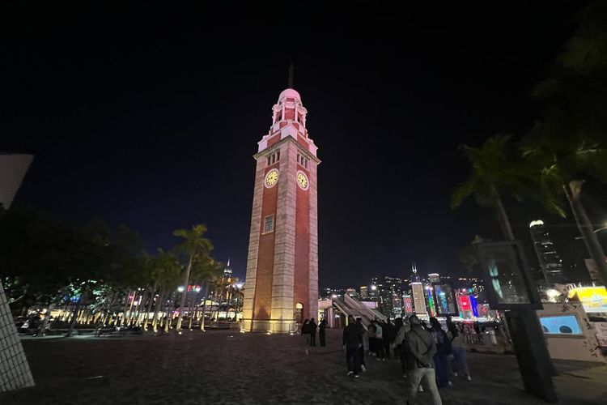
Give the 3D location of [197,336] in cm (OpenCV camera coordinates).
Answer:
(-901, 1134, 2291)

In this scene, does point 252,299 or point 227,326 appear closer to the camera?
point 252,299

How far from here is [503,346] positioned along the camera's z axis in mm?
17125

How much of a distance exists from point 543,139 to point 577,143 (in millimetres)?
1077

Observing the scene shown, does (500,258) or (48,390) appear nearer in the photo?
(48,390)

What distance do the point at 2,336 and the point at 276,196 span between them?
1030 inches

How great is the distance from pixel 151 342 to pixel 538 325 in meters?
20.2

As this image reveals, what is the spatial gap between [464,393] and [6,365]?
430 inches

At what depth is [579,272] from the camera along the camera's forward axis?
6775 centimetres

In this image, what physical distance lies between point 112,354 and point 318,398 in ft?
35.1

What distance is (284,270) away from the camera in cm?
2748

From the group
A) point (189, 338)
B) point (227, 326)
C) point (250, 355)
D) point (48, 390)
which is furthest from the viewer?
point (227, 326)

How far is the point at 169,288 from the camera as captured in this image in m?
38.7

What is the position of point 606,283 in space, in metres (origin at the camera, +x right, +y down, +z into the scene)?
(11.91, 3.20, 10.63)

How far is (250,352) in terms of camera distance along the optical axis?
517 inches

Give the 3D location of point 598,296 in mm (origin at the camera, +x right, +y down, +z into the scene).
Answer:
(30813, 9764, 28266)

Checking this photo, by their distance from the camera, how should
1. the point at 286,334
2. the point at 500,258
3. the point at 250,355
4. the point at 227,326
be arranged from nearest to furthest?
1. the point at 500,258
2. the point at 250,355
3. the point at 286,334
4. the point at 227,326

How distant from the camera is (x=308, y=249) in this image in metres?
31.9

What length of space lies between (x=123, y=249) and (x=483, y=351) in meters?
23.7

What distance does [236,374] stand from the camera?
27.1 feet

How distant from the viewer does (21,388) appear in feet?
20.6

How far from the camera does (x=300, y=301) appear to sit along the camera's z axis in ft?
94.0

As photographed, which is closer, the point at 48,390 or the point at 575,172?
the point at 48,390
